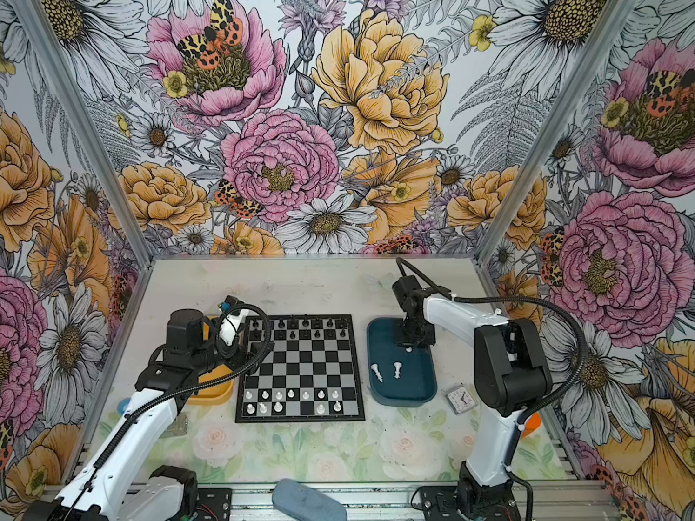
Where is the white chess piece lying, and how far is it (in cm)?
(374, 365), 95.3 cm
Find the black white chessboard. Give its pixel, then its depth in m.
(309, 373), 0.937 m
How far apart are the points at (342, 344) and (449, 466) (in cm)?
38.5
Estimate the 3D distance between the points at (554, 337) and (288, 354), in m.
0.71
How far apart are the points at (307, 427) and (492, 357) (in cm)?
49.2
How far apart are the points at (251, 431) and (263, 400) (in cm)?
7.6
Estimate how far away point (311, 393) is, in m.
0.89
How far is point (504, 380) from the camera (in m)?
0.53
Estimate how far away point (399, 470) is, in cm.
80.8
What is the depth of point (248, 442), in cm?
84.5
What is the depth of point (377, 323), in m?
0.99
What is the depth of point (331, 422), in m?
0.87
